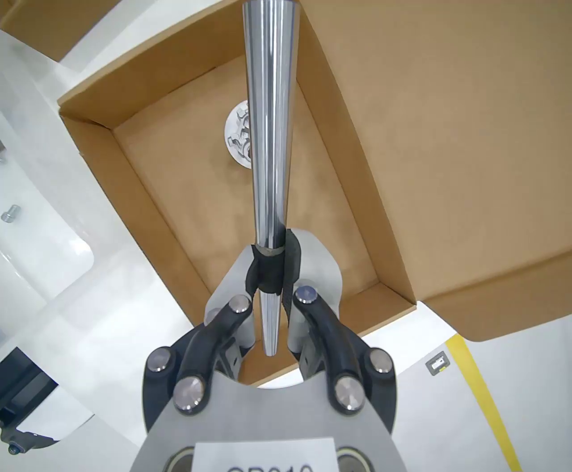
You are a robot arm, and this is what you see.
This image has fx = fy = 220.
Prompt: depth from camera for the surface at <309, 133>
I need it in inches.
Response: 9.3

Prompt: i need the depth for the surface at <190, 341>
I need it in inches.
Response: 2.8

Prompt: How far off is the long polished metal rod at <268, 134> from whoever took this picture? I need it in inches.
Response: 3.2

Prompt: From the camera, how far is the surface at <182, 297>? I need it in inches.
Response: 8.9

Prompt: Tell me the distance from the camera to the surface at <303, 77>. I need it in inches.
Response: 8.1

